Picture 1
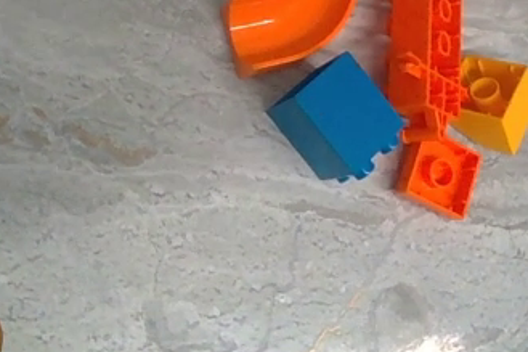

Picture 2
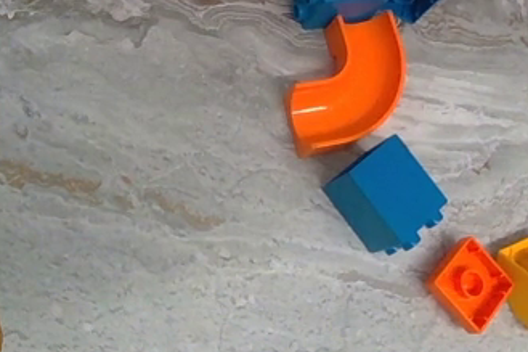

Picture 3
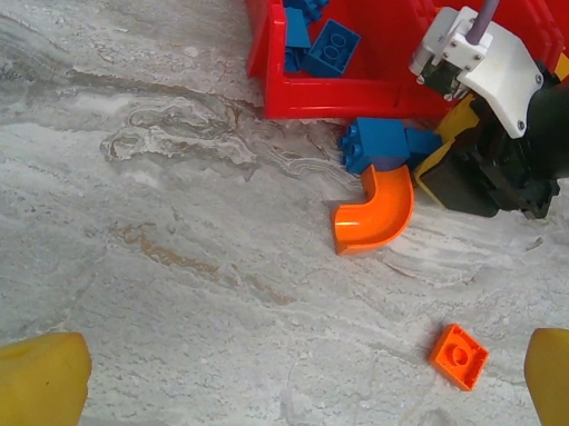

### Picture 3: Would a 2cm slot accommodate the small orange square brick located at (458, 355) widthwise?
no

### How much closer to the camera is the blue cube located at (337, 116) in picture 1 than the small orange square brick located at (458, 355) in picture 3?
5.3cm

